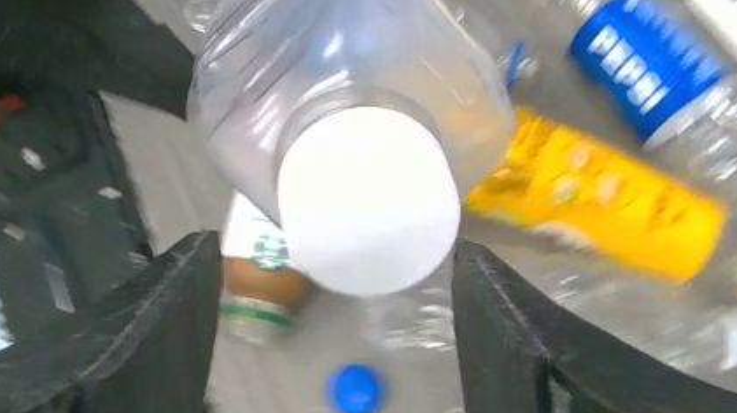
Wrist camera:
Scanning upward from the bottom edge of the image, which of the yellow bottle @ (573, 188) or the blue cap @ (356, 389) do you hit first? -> The blue cap.
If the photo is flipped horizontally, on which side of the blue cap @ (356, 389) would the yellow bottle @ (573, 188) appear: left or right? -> Left.
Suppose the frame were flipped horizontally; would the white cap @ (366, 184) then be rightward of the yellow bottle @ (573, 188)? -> Yes.
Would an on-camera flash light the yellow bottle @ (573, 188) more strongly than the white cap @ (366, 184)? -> No.
